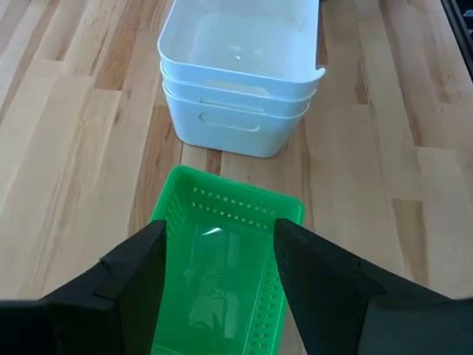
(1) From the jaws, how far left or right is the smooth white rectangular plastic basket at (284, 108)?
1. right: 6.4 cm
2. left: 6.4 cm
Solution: 1.
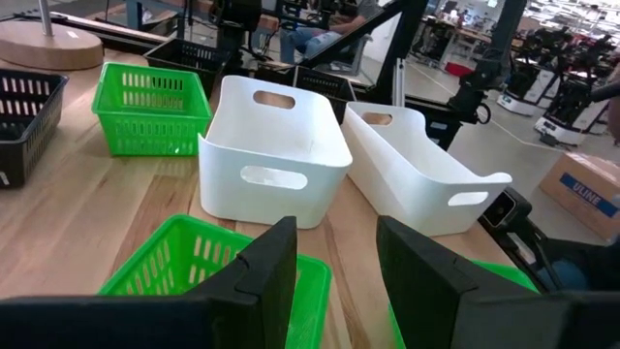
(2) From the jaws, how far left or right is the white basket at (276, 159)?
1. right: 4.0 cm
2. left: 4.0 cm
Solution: 2.
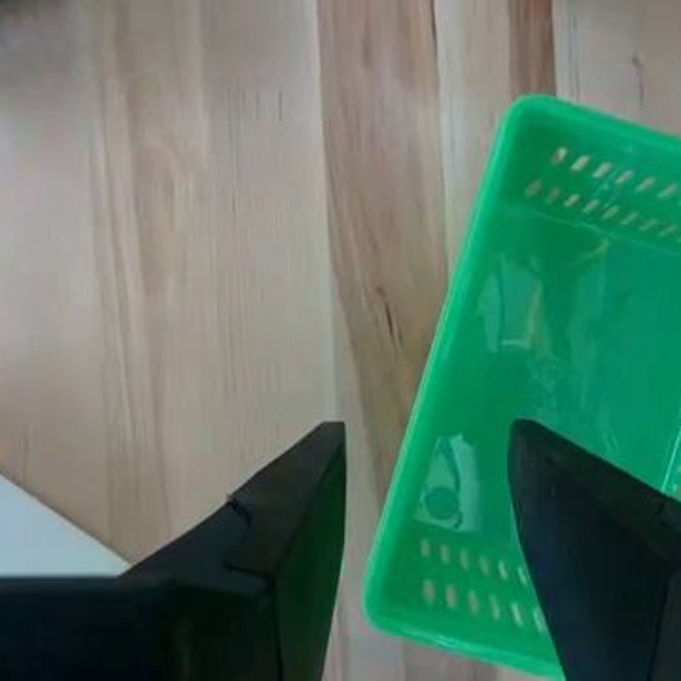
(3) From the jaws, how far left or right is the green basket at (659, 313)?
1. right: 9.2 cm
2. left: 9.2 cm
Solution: 1.
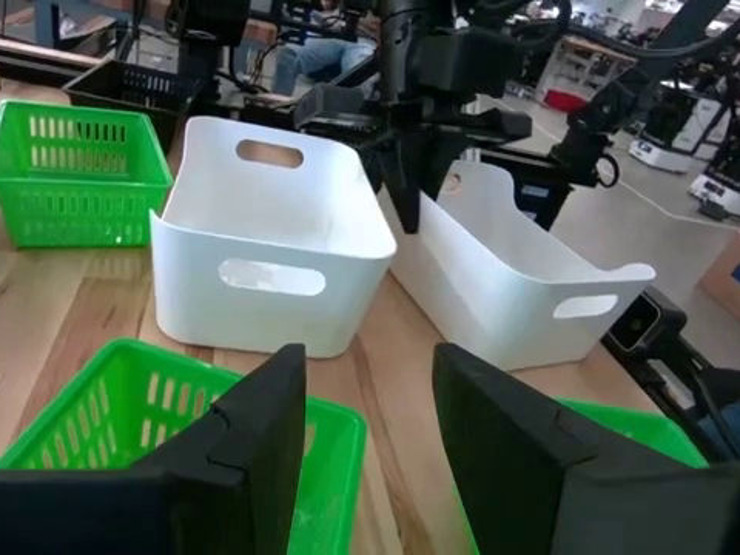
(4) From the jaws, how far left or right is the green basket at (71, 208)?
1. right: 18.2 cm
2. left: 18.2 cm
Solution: 2.
